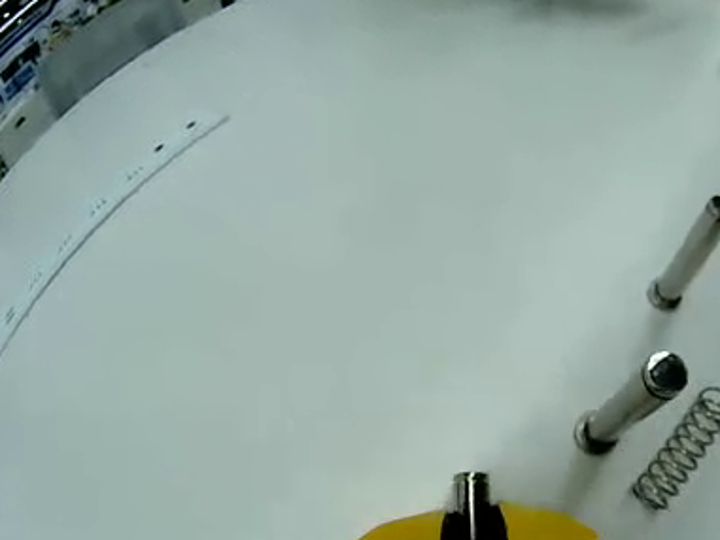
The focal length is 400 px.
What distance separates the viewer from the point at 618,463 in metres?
0.107

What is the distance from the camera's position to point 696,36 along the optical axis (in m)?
0.354

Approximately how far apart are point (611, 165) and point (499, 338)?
0.453 feet

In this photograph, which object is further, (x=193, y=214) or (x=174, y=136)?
(x=174, y=136)

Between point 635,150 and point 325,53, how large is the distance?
299mm

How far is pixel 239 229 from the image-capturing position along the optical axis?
222mm

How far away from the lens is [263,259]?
203 mm

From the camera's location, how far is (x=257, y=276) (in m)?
0.196

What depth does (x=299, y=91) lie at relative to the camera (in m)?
0.316

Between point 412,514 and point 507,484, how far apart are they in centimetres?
3.4

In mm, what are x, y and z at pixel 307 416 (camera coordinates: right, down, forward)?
(-22, 55, 147)

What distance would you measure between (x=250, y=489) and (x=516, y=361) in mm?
115

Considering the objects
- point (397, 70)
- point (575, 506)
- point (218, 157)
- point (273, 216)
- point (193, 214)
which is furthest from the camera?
point (397, 70)

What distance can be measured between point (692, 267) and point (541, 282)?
66 millimetres

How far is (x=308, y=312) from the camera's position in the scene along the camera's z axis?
17.6 cm

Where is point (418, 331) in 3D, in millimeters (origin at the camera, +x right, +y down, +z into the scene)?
(23, 25, 159)

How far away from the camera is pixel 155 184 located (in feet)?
0.929

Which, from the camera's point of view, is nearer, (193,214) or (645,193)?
(645,193)

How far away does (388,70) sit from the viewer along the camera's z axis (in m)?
0.311

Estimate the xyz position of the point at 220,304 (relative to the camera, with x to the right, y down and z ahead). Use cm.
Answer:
(-7.0, 1.5, 19.1)

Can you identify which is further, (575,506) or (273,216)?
(273,216)

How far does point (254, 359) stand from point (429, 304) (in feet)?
0.261

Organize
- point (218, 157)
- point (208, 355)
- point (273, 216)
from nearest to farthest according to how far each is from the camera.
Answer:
point (208, 355)
point (273, 216)
point (218, 157)
